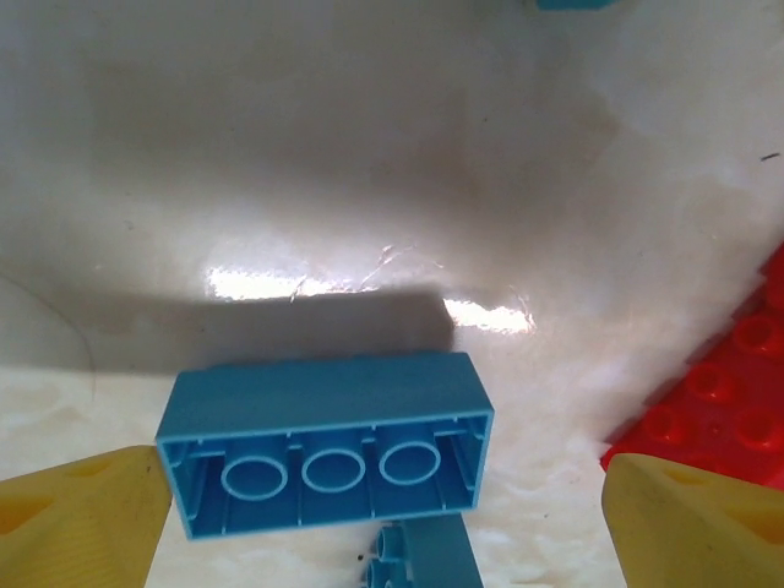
The estimate for the length of the light blue brick near [325, 441] is 6.4 cm.
From where the picture was taken, the light blue brick near [325, 441] is about 9.7 cm away.
Side to side, the width of the light blue brick near [325, 441] is about 3.6 cm.
In camera coordinates, the red brick near [723, 404] has a depth of 11.9 cm.
